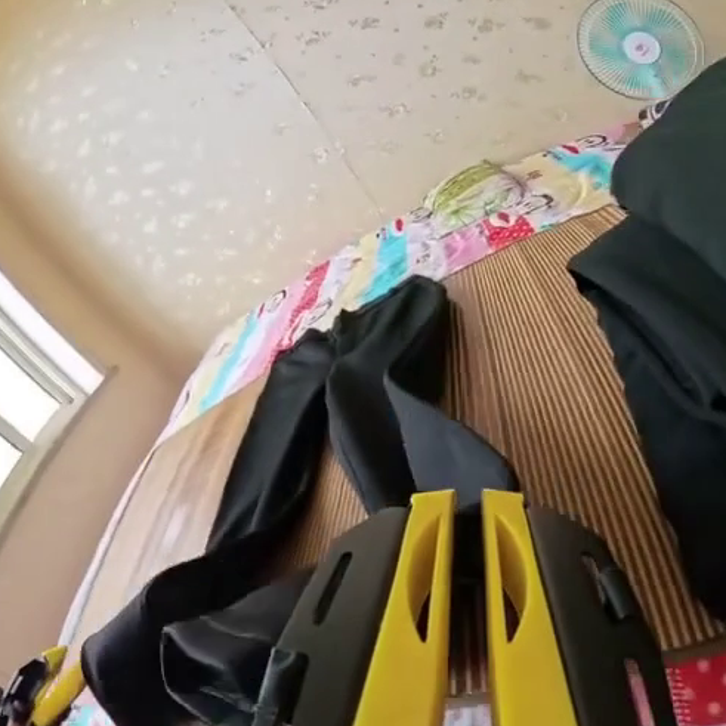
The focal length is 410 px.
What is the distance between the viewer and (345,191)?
58.64 inches

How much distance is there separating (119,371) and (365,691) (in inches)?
82.48

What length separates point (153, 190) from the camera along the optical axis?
1.585 m

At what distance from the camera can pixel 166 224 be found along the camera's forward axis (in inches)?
65.48

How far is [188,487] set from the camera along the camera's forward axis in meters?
0.806

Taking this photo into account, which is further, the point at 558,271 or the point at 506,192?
the point at 506,192

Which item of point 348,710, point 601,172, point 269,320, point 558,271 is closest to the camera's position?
point 348,710

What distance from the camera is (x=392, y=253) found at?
120.5 centimetres

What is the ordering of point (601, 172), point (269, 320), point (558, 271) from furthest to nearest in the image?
point (269, 320) > point (601, 172) > point (558, 271)

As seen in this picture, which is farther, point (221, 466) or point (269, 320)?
point (269, 320)

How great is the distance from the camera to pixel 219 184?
154.8 cm

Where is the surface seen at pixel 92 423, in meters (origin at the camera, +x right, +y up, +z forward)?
(-1.153, -0.162, 1.603)

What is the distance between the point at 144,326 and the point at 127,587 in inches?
59.42

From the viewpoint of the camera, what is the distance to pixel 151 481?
1030 mm

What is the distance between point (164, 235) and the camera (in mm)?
1689

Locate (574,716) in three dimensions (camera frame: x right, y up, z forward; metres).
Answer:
(0.032, -0.054, 0.042)

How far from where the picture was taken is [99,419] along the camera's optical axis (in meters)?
1.639

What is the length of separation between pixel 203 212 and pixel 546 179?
1241mm

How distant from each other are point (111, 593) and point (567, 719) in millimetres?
975

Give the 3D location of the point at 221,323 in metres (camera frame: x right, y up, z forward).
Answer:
(-0.630, 0.200, 1.872)

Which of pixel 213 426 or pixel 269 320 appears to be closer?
pixel 213 426

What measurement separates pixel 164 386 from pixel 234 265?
0.691m

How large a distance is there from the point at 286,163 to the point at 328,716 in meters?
1.645
